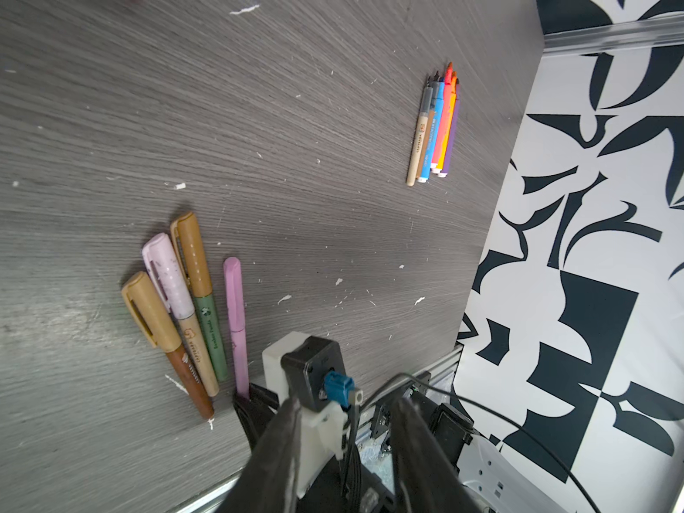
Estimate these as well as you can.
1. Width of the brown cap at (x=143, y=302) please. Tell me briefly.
About 0.021 m.
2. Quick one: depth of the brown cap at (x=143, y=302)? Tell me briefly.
About 0.184 m from the camera.
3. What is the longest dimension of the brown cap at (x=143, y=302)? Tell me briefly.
I'd put the brown cap at (x=143, y=302) at 0.056 m.
